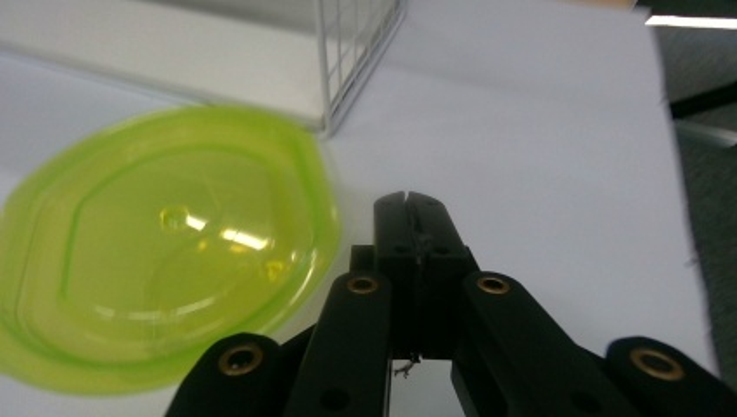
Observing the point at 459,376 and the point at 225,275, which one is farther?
the point at 225,275

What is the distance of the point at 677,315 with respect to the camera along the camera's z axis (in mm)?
167

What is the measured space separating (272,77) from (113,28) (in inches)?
5.31

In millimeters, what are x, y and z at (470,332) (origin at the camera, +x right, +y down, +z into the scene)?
(19, 23, 69)

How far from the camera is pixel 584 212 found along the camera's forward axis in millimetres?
199

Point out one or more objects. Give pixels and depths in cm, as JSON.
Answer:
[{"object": "green lid", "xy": [164, 252], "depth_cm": 17.5}]

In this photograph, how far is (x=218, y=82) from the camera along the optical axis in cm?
23.6

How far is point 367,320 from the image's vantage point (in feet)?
0.205

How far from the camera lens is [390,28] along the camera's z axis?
0.289 m

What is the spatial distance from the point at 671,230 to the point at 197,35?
1.040 feet

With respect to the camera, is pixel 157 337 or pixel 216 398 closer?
pixel 216 398

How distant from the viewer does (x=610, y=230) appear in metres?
0.193

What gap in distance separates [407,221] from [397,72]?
0.663ft

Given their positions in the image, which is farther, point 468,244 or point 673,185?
point 673,185

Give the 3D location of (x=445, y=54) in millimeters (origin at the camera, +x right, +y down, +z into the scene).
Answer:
(58, -114, 281)

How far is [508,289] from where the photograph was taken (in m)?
0.071

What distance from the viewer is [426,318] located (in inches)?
3.08

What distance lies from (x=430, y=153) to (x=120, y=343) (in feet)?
0.576
